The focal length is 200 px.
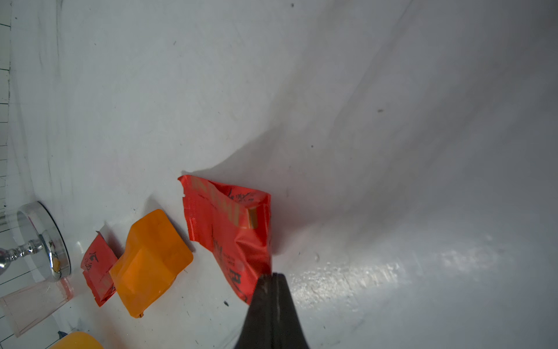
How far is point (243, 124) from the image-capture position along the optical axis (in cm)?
11.9

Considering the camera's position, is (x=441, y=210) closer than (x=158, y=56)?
Yes

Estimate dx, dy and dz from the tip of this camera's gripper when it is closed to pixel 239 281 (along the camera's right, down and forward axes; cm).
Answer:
(-2.0, 0.6, 1.5)

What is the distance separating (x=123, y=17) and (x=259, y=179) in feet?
0.519

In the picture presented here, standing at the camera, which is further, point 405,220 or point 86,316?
point 86,316

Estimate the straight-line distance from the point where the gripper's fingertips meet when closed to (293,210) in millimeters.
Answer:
39

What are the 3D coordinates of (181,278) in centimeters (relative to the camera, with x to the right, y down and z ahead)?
(-8.9, 9.3, 18.9)

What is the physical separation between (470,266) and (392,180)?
45mm

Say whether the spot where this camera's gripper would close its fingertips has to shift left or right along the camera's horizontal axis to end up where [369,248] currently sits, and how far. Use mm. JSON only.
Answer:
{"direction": "right", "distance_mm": 48}

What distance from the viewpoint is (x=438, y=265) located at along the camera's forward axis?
87mm

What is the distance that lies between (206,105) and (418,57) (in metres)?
0.114

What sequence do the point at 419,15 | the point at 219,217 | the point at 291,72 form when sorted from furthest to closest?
the point at 219,217
the point at 291,72
the point at 419,15

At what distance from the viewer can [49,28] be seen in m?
0.205

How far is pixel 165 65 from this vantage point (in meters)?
0.139

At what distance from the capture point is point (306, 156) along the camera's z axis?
0.344ft

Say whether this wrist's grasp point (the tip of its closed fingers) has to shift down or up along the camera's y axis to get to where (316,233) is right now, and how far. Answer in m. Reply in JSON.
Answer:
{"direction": "up", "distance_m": 0.019}

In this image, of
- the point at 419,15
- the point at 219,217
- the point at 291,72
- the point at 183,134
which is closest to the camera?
the point at 419,15

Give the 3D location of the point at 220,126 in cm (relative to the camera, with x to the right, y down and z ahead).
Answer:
(-3.4, -2.9, 12.7)

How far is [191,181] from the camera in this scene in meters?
0.144

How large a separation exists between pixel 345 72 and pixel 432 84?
0.033 meters

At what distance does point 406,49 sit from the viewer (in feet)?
0.252

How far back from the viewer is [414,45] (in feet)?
0.247

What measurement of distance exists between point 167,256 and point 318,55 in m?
0.173

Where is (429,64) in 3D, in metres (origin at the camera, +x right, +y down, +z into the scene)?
(0.060, -0.039, 0.075)

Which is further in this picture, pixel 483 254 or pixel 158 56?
pixel 158 56

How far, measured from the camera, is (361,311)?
109 mm
